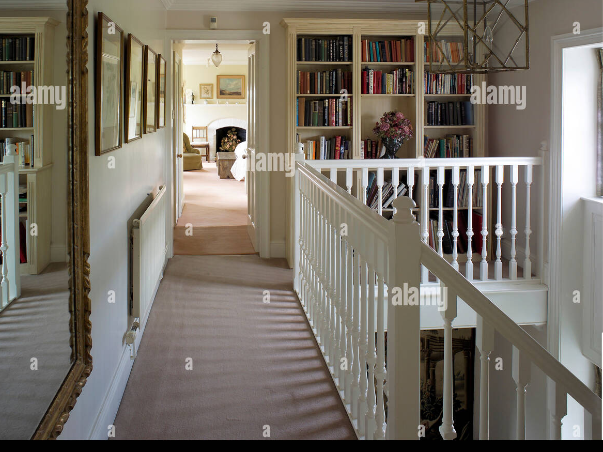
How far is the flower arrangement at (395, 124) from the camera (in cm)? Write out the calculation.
Edges: (372, 129), (412, 129)
Actual size ≈ 37.4 cm
Size in pixels = 412 - 372 = 40 px
Focal length ≈ 550 px
Depth = focal length · actual size / size in pixels = 550 · 37.4 / 40 = 514.2 cm
